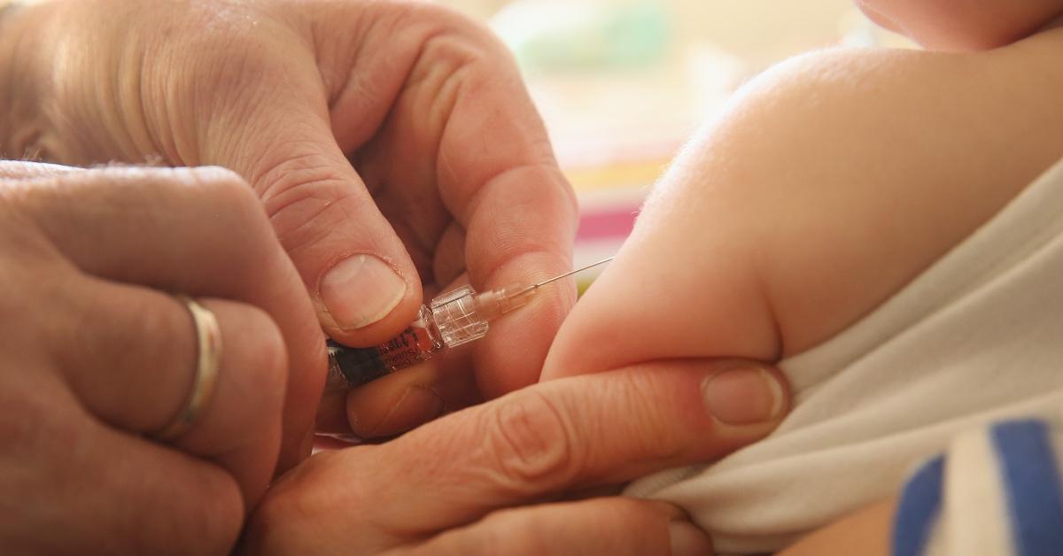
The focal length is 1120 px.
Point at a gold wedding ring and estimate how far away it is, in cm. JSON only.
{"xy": [201, 370], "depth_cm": 16.1}
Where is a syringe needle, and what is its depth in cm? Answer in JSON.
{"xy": [570, 272], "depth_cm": 24.2}
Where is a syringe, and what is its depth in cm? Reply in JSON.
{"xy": [430, 332], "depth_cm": 23.9}
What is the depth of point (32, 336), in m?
0.150
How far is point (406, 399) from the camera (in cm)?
24.0
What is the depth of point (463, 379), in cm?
25.7
